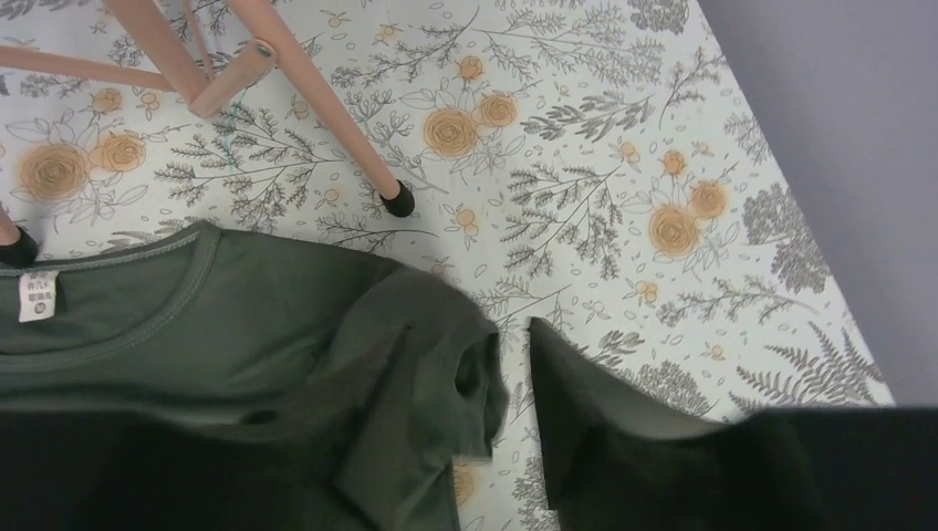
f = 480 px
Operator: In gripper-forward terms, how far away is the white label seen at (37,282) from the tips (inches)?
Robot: 3.9 in
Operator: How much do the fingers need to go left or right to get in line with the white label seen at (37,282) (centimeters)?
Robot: left by 26.6 cm
